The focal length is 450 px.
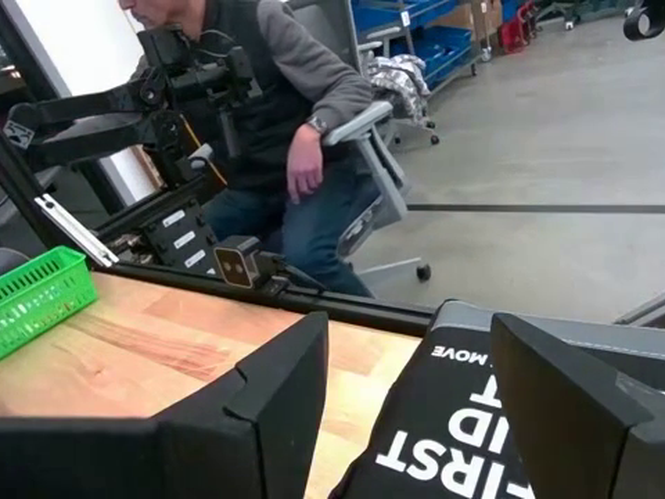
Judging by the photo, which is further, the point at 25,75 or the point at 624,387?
the point at 25,75

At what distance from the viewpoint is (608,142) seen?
6.315ft

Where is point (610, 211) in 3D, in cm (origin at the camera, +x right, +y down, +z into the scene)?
(100.1, -13.8, 154.2)

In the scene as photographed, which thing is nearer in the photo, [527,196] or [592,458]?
[592,458]

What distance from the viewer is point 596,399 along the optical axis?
0.062 metres

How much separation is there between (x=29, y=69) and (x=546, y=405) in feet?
8.644

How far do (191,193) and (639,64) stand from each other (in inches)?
110.99

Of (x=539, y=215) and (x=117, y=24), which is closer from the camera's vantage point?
(x=539, y=215)

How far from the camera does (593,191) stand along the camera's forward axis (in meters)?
1.664

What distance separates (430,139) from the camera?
254.8cm

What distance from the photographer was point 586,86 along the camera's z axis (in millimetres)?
2489

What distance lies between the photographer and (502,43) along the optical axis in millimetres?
3621

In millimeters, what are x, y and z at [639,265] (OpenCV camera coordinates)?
(940, 49, 1300)

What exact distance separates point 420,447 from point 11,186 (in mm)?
751

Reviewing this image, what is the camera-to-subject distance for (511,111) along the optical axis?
253.0 centimetres

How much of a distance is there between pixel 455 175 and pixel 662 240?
96.7 centimetres

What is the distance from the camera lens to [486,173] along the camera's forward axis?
203.4cm

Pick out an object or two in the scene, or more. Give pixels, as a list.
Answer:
- chair (387,178)
